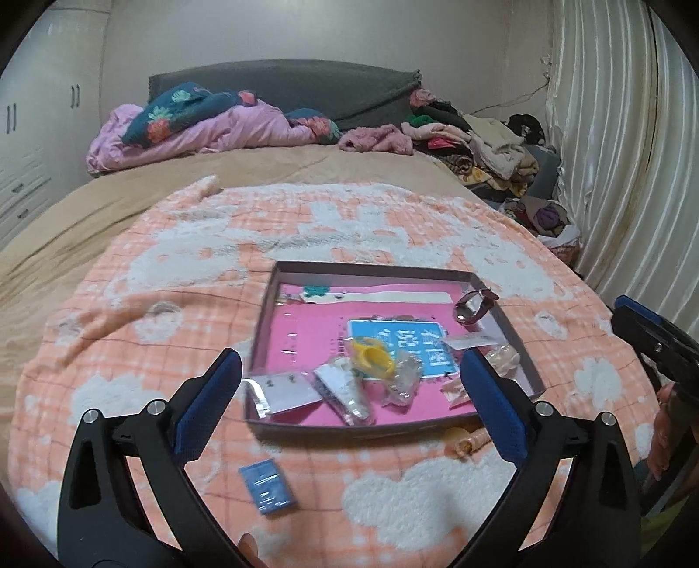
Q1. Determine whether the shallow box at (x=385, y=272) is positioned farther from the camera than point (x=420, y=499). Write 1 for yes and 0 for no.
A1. 1

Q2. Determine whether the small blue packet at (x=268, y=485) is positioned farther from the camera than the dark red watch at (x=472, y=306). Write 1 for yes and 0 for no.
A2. 0

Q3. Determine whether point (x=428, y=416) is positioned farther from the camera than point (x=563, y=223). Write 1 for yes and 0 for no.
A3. 0

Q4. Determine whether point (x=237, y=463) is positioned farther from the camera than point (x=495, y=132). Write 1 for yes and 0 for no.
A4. 0

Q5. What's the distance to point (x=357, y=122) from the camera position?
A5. 174.8 centimetres

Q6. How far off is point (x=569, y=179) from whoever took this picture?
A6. 130.4 centimetres

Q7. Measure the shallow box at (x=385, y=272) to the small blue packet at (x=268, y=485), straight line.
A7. 30.6 centimetres

